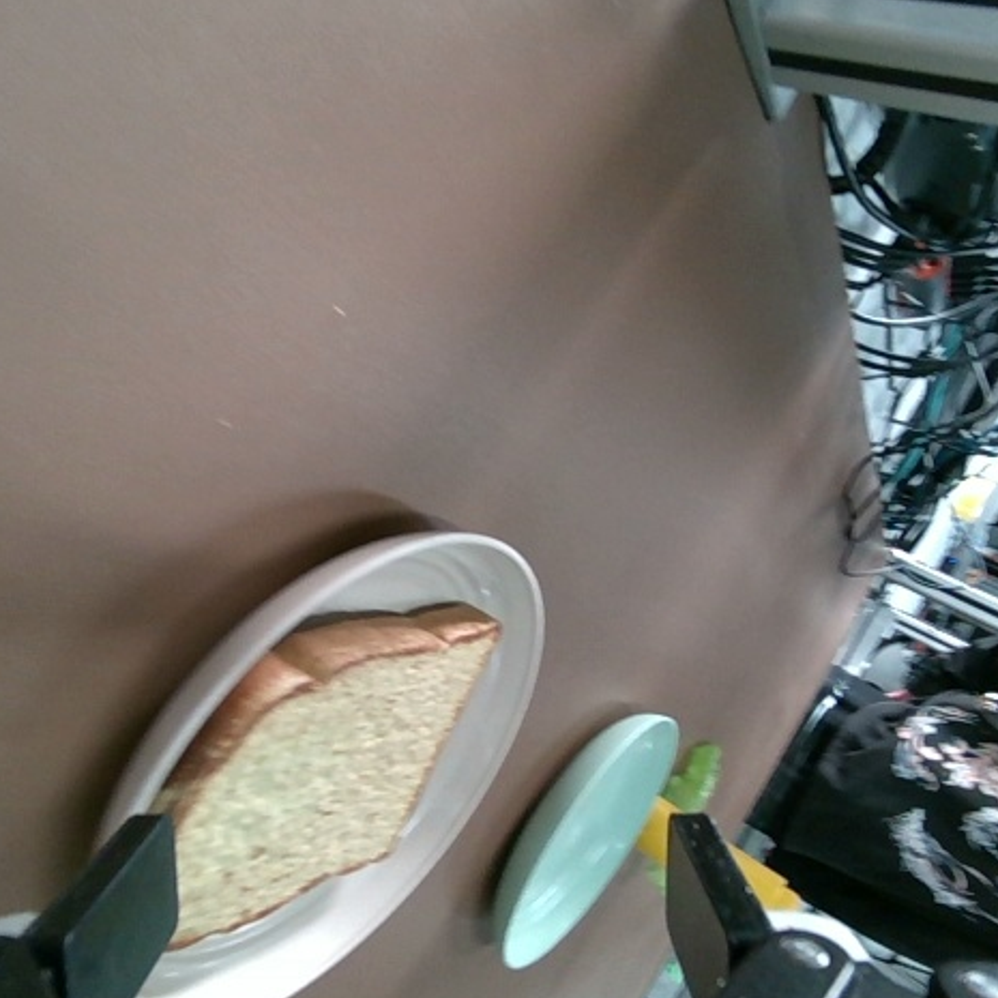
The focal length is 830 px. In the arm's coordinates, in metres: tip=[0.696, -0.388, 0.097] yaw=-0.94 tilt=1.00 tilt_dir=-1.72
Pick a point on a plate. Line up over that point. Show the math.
Plate: at (235, 977)
Spot straight below the gripper: (140, 584)
Offset right in the picture ≈ -0.029 m (as if seen from straight overhead; perspective puts the point's pixel right of the landing spot)
Offset up in the picture ≈ -0.172 m
Picture right, in the arm's axes = (cos(yaw), sin(yaw)) = (cos(-0.94), sin(-0.94)) = (0.590, -0.808)
Picture up, in the arm's axes = (-sin(yaw), cos(yaw)) = (0.808, 0.590)
Move = offset right · picture right + offset up · picture up = -0.029 · (0.590, -0.808) + (-0.172) · (0.808, 0.590) = (-0.156, -0.078) m
Target = tip + move = (0.696, -0.388) + (-0.156, -0.078) = (0.540, -0.466) m
Distance to move = √((-0.156)² + (-0.078)²) = 0.174 m
Already lined up (within 0.02 m)? 0.174 ≥ 0.02, so no
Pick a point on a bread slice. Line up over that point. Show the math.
Bread slice: at (301, 780)
Spot straight below the gripper: (140, 584)
Offset right in the picture ≈ 0.014 m
Offset up in the picture ≈ -0.082 m
Picture right, in the arm's axes = (cos(yaw), sin(yaw)) = (cos(-0.94), sin(-0.94)) = (0.590, -0.808)
Picture up, in the arm's axes = (-sin(yaw), cos(yaw)) = (0.808, 0.590)
Move = offset right · picture right + offset up · picture up = 0.014 · (0.590, -0.808) + (-0.082) · (0.808, 0.590) = (-0.058, -0.060) m
Target = tip + move = (0.696, -0.388) + (-0.058, -0.060) = (0.638, -0.448) m
Distance to move = √((-0.058)² + (-0.060)²) = 0.083 m
Already lined up (within 0.02 m)? 0.083 ≥ 0.02, so no
